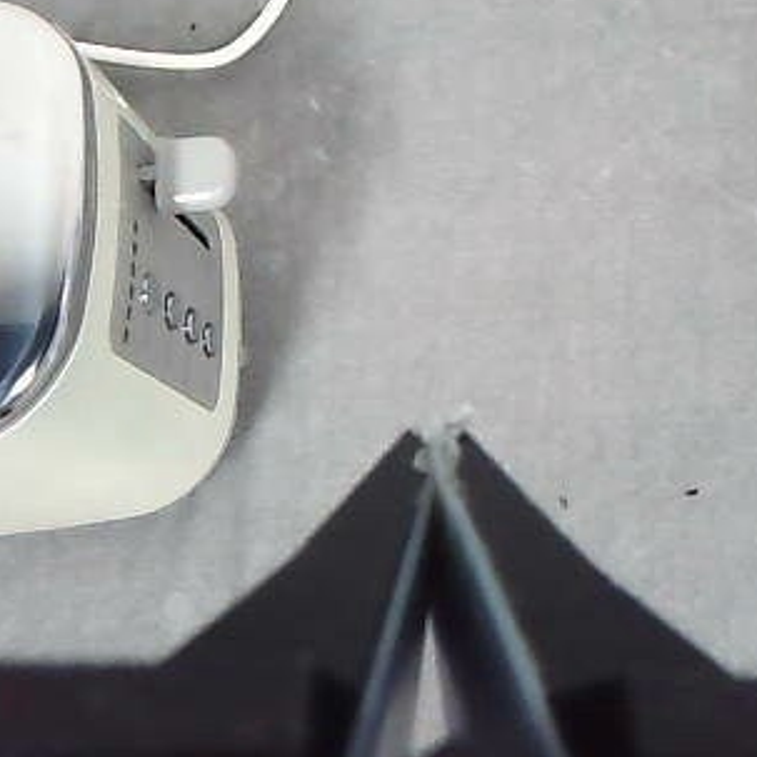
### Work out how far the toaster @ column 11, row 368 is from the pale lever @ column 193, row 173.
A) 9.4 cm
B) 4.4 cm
A

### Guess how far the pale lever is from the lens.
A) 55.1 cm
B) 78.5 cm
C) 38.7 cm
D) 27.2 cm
C

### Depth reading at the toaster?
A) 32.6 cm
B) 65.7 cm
A

